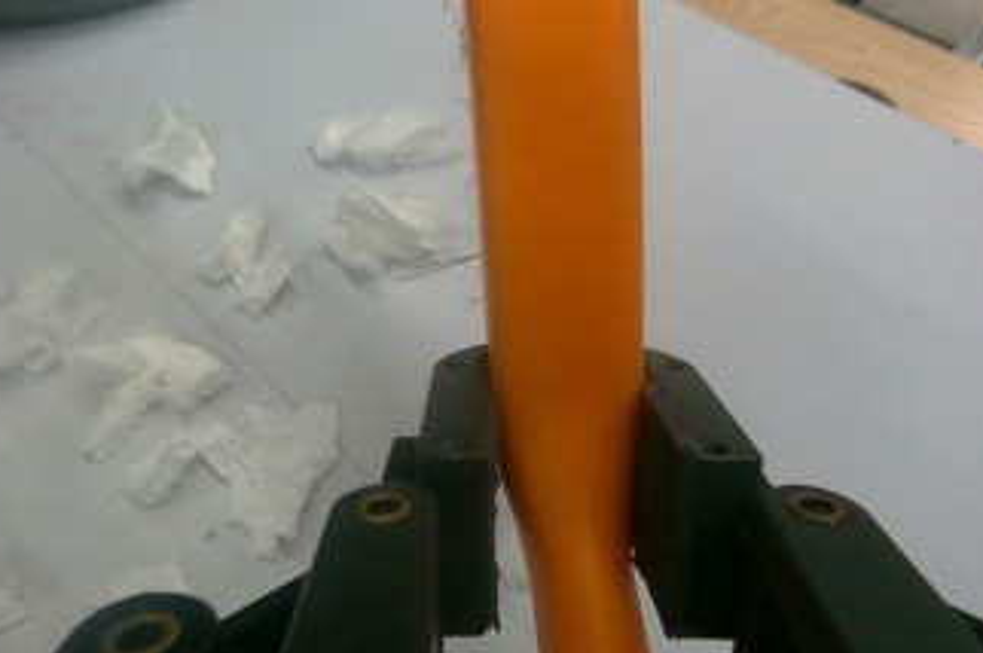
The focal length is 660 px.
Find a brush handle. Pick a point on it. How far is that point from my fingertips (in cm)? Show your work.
Where the fingertips would meet: at (551, 416), depth ~ 11.2 cm
Brush handle: at (557, 196), depth ~ 8.4 cm
Forward = object depth - fingertip depth = 8.4 - 11.2 = -2.8 cm
Right of the fingertips ~ -0.2 cm
Down from the fingertips ~ -3.0 cm
Distance = sqrt(forward**2 + right**2 + down**2) = sqrt((-2.8)**2 + (-0.2)**2 + (-3.0)**2) = 4.1 cm
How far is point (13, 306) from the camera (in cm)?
25.2
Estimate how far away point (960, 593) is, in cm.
20.2
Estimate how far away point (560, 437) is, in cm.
9.1
